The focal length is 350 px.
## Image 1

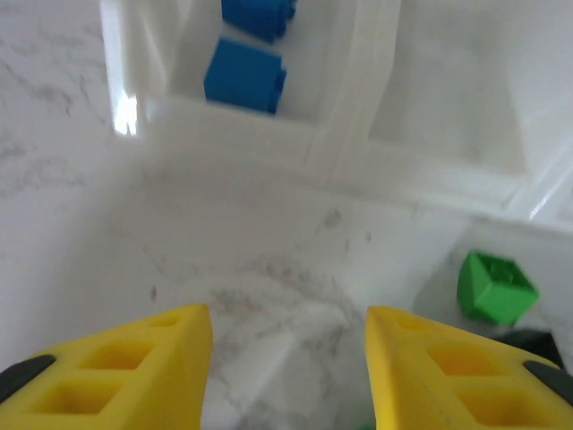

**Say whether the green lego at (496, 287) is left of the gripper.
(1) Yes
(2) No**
(2)

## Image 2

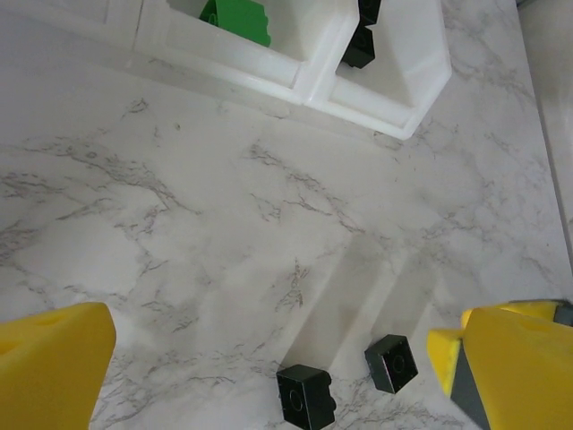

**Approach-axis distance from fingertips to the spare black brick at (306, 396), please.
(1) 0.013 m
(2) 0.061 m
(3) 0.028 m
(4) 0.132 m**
(2)

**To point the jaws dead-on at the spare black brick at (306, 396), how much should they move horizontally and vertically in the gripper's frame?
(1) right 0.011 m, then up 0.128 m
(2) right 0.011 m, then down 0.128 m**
(2)

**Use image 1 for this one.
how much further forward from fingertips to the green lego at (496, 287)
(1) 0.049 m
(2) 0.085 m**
(2)

